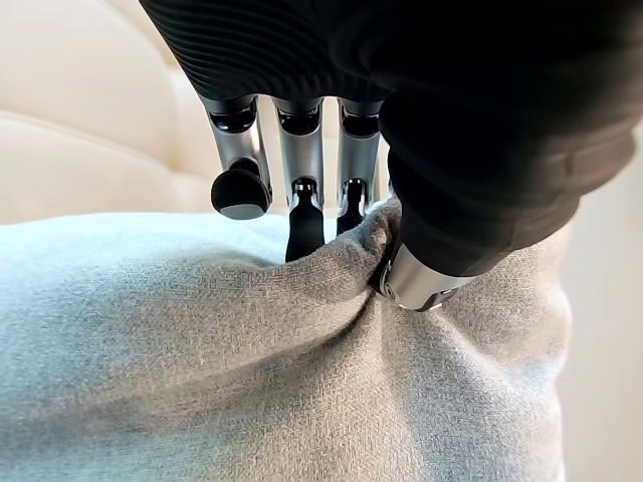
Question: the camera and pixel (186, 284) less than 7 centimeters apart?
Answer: Nope

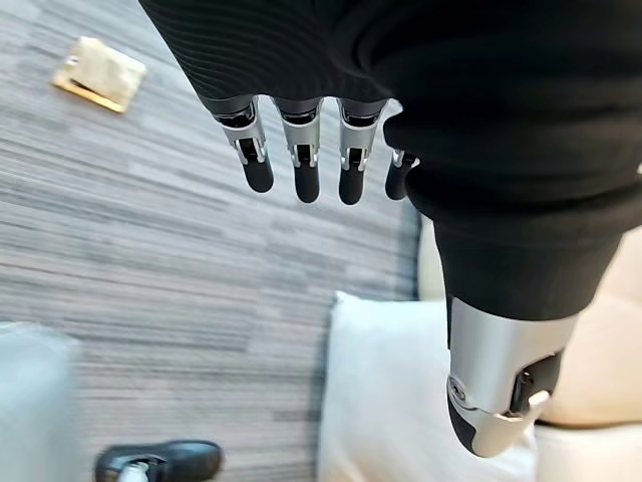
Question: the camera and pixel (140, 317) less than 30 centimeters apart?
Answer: Nope

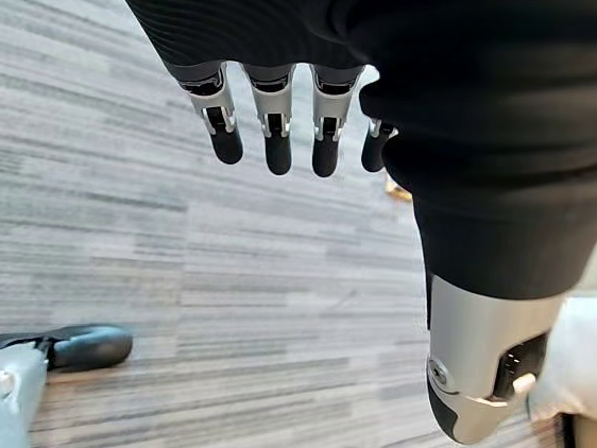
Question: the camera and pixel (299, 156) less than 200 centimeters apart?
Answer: Yep

